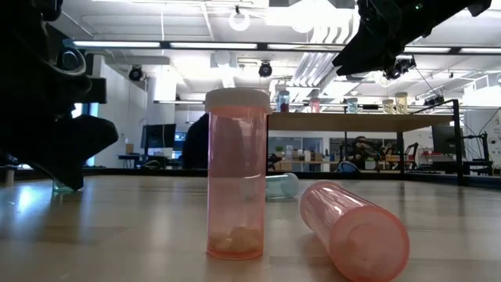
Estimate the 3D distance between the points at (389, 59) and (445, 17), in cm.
11.1
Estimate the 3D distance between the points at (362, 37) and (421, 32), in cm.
8.7
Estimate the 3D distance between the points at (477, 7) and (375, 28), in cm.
14.6
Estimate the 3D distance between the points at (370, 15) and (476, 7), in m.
0.14
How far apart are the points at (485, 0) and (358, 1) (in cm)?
16.8
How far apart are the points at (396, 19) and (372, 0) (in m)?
0.04
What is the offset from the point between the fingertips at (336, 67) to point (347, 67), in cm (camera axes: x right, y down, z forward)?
2.4, -0.3, 1.2
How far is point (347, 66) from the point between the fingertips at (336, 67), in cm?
2.8
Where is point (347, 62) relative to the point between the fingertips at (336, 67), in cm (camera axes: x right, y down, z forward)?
0.8, 0.0, -3.1
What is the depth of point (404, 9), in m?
0.39
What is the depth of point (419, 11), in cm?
37.7
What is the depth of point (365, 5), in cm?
36.4
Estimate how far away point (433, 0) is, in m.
0.37
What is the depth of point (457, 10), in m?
0.38
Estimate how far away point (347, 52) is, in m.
0.41
